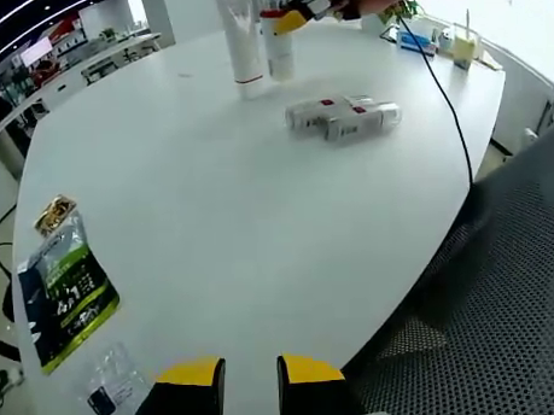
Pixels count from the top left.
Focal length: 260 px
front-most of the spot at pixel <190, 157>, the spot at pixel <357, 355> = spot at pixel <357, 355>
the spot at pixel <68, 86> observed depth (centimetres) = 141.5
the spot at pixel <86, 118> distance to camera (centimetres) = 45.5
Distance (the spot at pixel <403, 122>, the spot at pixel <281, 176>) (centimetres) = 21.5
